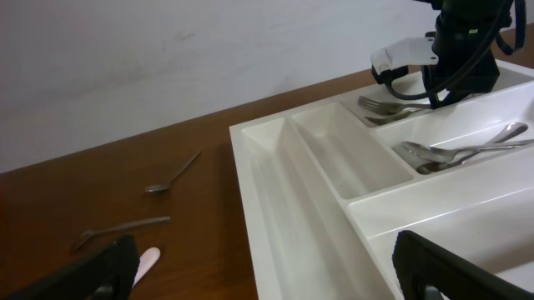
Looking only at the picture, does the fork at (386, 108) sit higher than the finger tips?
yep

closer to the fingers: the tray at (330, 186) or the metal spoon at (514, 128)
tray

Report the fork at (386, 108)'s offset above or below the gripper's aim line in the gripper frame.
4.3 cm down

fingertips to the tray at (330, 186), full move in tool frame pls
6.4 cm right, 8.2 cm down, 16.1 cm forward

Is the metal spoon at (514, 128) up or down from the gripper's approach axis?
down

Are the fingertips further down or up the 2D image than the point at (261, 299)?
up

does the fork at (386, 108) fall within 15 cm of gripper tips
nope

